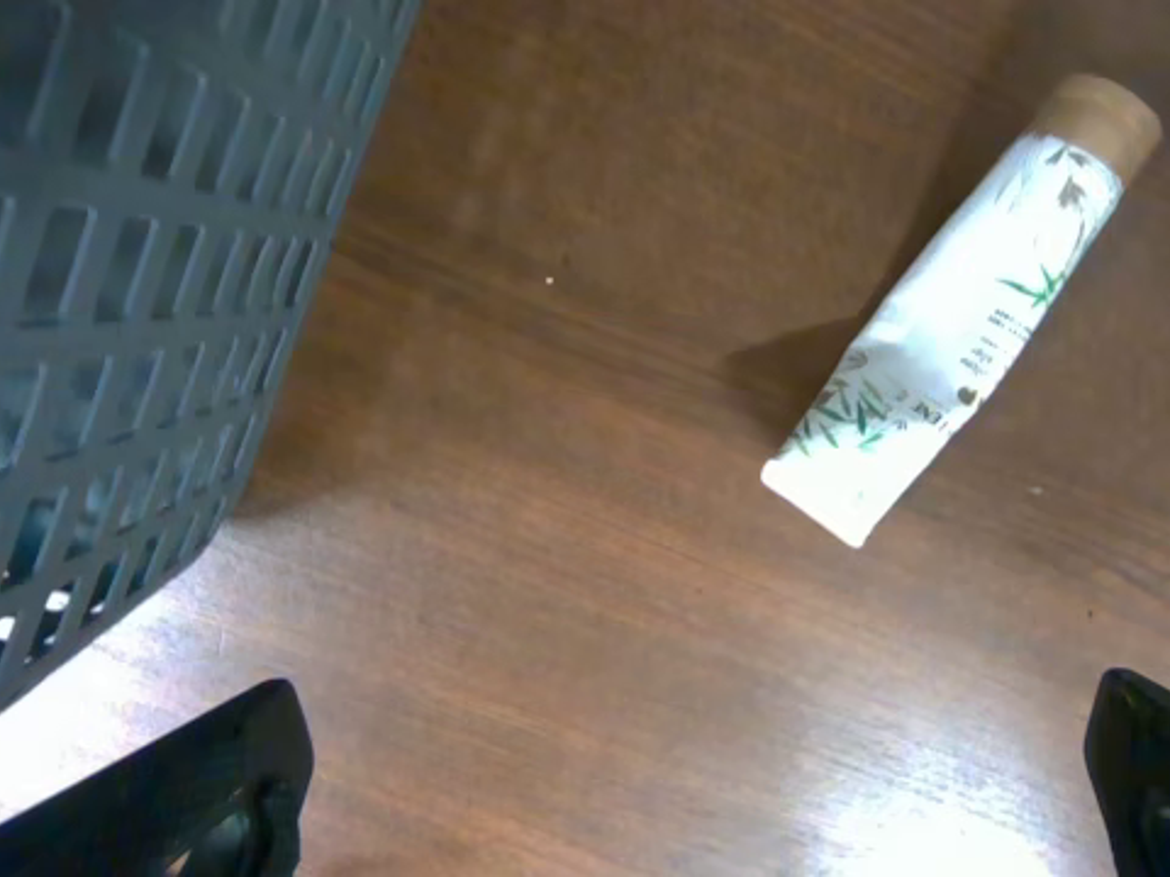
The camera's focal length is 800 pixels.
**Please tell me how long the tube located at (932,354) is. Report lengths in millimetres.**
Best guess, 208 mm.

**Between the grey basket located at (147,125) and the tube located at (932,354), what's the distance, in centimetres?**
The distance is about 27.5 cm.

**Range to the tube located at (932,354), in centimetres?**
It's about 33.5 cm away.

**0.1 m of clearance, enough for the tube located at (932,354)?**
yes

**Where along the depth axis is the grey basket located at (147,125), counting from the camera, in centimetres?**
Roughly 17.8 cm from the viewpoint.

